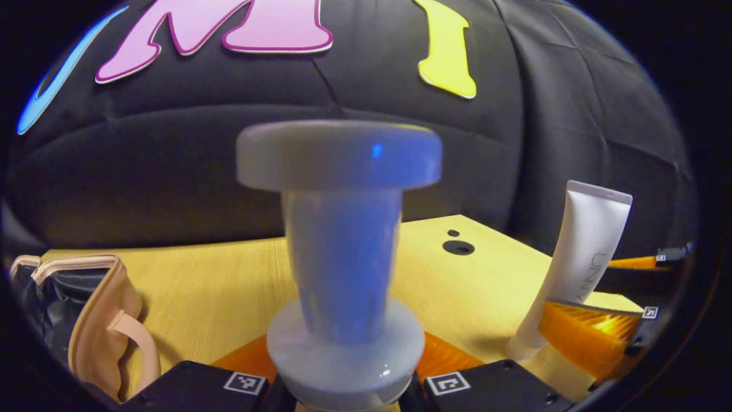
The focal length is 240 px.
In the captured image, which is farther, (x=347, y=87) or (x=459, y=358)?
(x=347, y=87)

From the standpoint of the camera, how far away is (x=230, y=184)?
0.295 m

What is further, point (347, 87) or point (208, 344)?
point (347, 87)

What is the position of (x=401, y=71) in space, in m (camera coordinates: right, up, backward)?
(0.060, 0.250, -0.322)

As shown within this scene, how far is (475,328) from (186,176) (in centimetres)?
41.6

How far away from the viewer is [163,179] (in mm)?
238

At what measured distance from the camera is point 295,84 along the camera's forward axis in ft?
0.871

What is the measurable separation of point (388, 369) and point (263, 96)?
330 mm

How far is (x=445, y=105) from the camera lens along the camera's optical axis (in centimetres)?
38.7

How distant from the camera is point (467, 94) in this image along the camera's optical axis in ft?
1.311

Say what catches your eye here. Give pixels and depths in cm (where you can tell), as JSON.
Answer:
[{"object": "wooden bench", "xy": [210, 299], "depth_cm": 21.3}, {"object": "white pump bottle", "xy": [339, 271], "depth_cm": 5.6}, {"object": "beige suitcase", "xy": [95, 313]}]

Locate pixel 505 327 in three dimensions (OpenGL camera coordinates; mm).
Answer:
(155, -145, -187)

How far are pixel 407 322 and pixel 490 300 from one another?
21.9 centimetres

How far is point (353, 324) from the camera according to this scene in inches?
2.52

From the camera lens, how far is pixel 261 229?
0.357 meters

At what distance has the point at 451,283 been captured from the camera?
0.913 feet

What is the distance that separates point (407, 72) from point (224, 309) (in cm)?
46.2

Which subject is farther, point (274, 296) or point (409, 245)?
point (409, 245)
